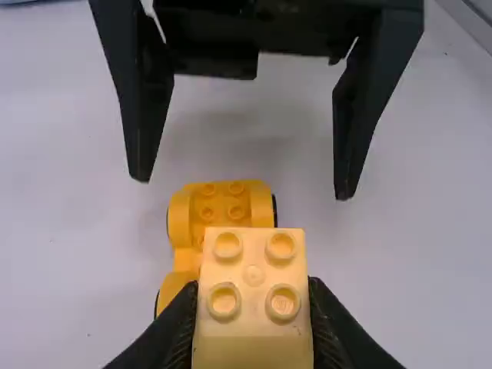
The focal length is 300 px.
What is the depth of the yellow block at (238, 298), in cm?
8.5
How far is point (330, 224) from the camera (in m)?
0.18
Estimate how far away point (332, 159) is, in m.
0.21
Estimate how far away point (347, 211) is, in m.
0.19
